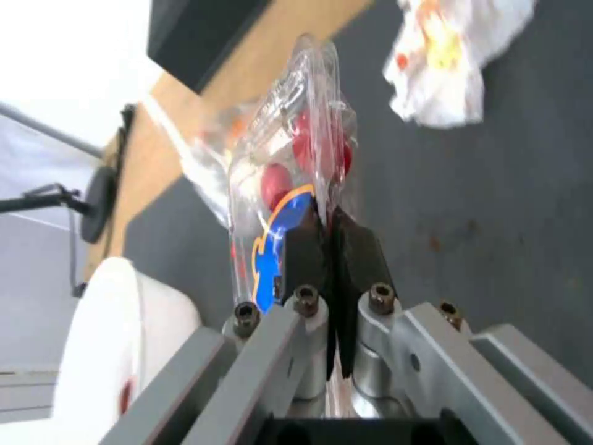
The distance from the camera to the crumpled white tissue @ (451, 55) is 22 cm.
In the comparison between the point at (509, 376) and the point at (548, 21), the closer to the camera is the point at (509, 376).
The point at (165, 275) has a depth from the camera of 46 cm.
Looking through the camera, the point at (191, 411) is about 7 cm away.
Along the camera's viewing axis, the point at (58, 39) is 60 cm out.
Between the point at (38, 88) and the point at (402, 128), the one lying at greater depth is the point at (38, 88).
